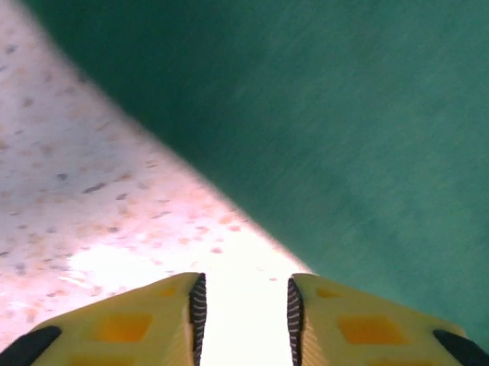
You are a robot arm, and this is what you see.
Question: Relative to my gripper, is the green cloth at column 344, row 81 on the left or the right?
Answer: Right.

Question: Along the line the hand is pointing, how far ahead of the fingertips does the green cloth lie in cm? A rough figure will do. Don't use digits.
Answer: Seven centimetres.

